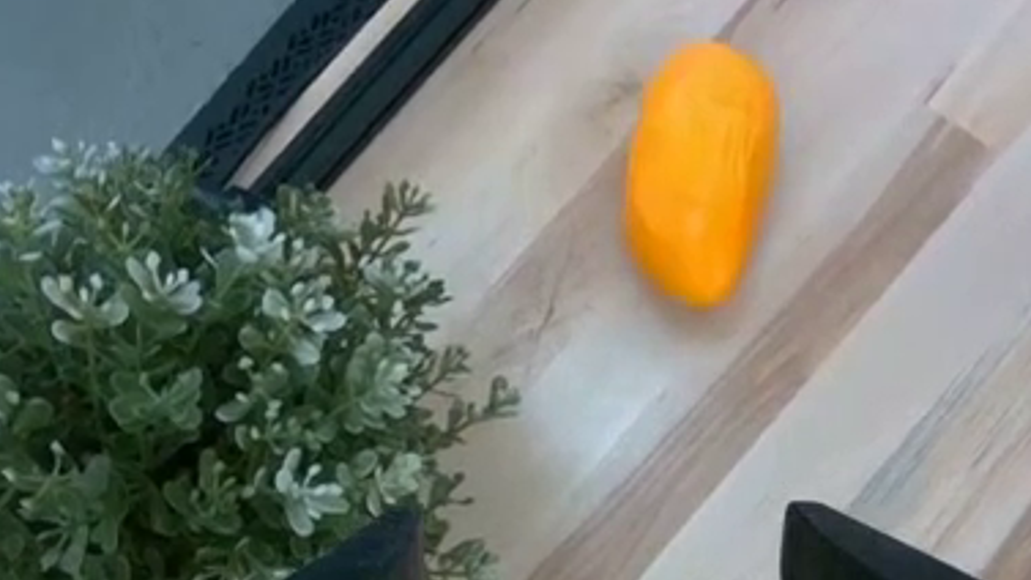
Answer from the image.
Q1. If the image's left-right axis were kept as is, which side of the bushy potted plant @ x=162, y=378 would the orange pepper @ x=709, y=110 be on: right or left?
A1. right

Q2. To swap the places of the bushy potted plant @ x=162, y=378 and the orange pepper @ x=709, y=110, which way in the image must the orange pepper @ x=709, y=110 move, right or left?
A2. left

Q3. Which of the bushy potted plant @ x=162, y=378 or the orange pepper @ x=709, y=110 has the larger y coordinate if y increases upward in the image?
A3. the orange pepper

